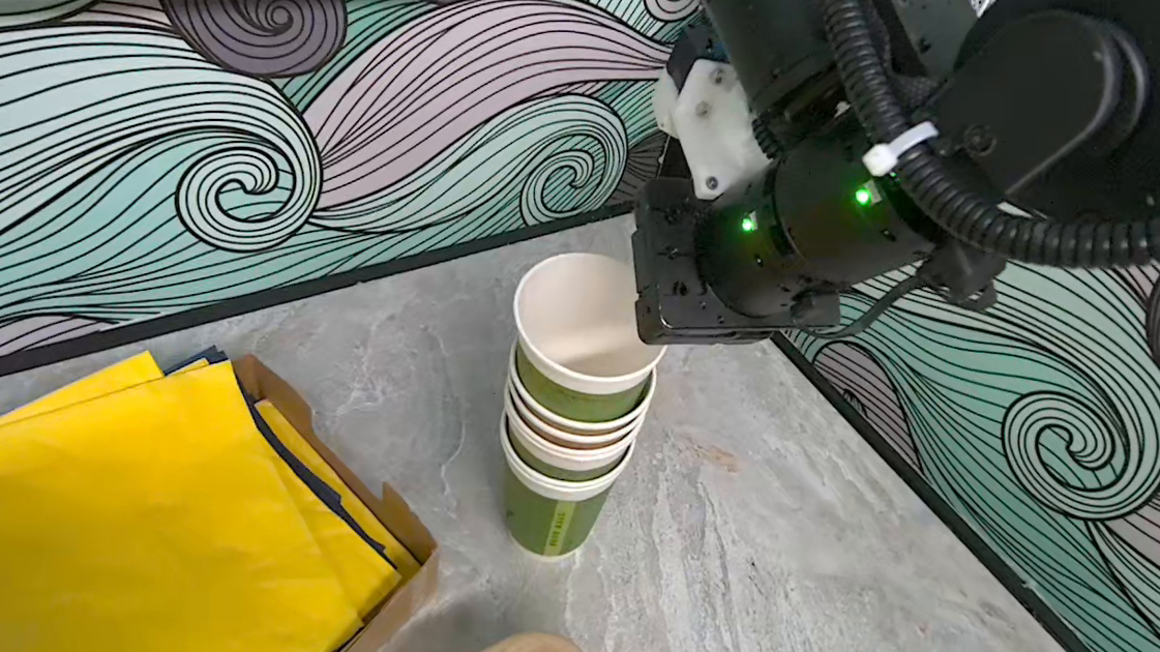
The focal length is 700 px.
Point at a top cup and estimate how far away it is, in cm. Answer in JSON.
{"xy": [590, 361], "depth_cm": 39.0}
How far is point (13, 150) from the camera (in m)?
0.479
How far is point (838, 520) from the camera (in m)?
0.591
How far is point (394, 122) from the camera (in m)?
0.638
